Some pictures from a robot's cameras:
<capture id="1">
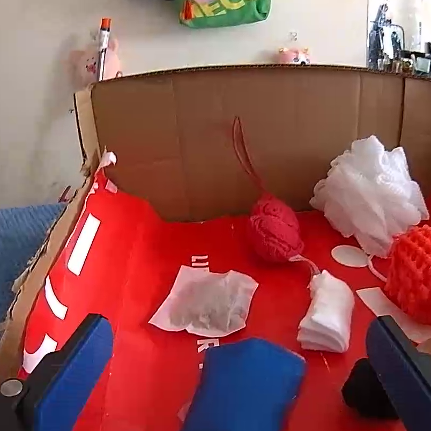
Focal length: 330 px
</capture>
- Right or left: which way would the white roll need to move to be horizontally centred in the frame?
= left
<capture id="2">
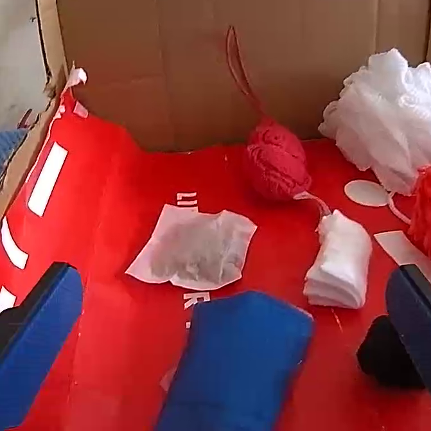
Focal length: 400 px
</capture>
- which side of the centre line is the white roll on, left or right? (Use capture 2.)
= right
